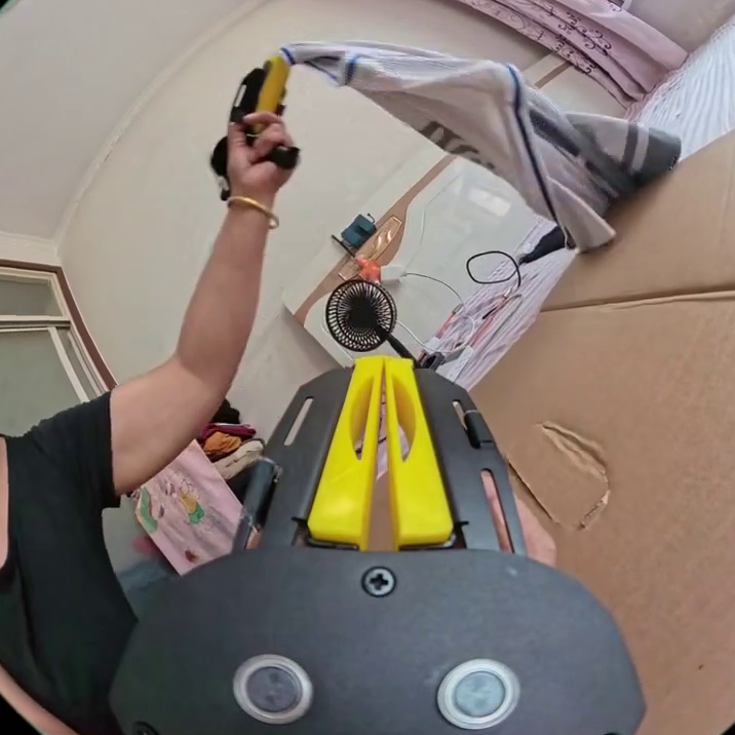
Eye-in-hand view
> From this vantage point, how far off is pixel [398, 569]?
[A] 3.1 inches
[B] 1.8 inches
[B] 1.8 inches
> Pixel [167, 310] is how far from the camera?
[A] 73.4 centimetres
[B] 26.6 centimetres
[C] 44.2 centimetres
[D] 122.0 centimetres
[D] 122.0 centimetres
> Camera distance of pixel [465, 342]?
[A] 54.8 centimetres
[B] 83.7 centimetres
[A] 54.8 centimetres
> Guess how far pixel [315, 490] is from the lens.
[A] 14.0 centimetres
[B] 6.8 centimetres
[B] 6.8 centimetres
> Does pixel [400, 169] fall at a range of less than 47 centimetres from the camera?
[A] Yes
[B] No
[B] No
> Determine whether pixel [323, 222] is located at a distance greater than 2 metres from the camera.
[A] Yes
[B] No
[B] No
